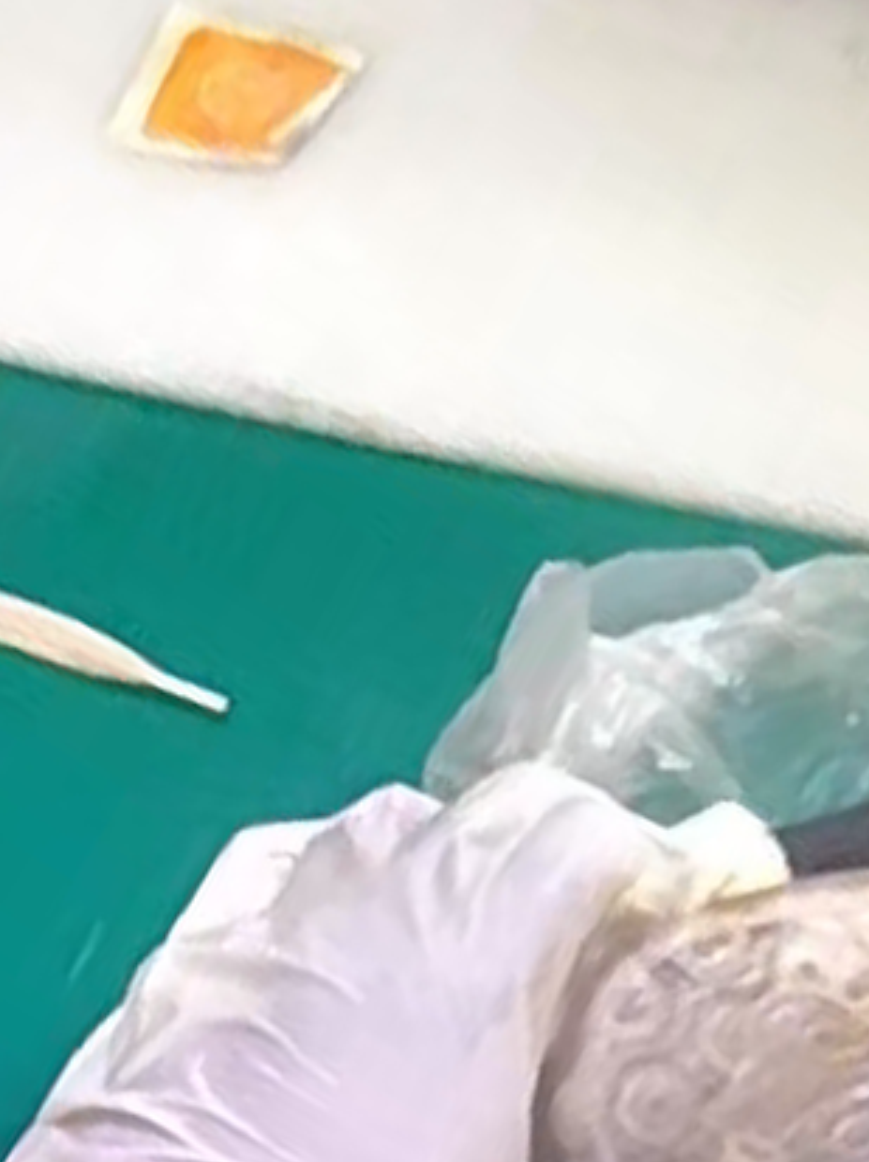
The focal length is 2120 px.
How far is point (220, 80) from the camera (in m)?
0.488
